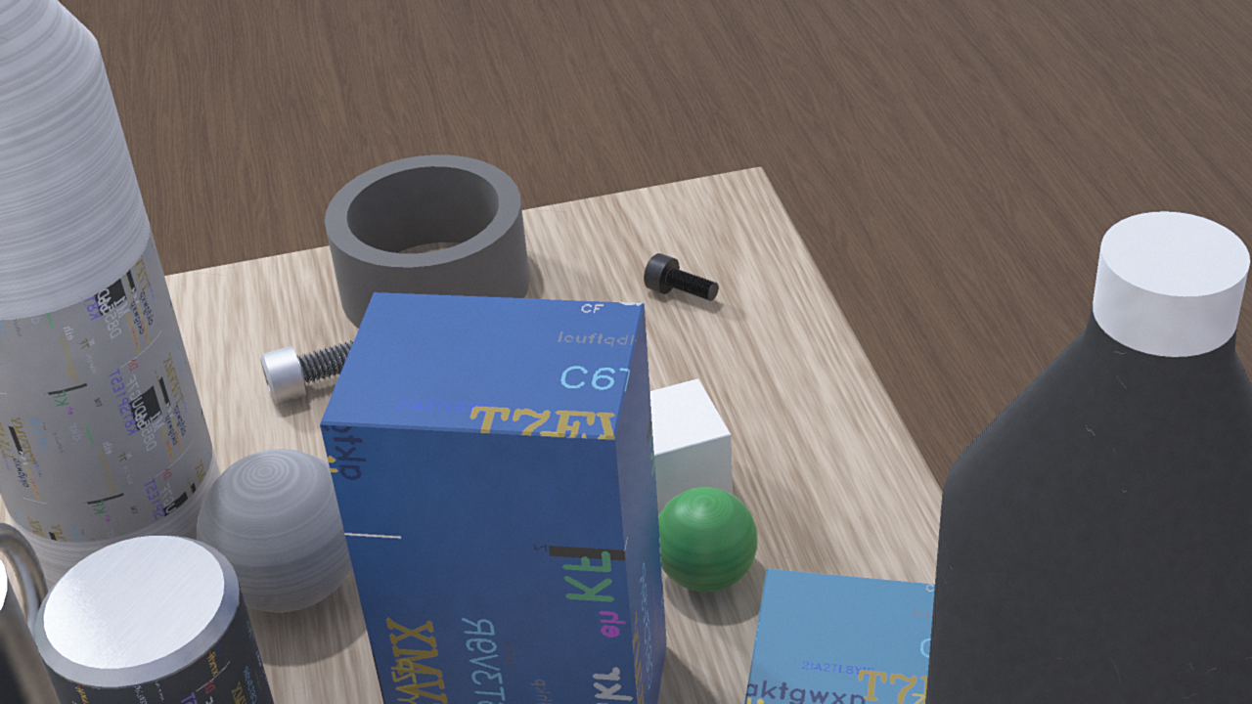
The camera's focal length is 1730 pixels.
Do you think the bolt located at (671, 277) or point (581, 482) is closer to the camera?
Point (581, 482).
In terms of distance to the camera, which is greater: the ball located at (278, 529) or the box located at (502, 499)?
The ball.
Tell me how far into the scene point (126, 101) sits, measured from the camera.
Approximately 241.0 centimetres.
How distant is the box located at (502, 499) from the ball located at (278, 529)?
Approximately 15.7 centimetres.
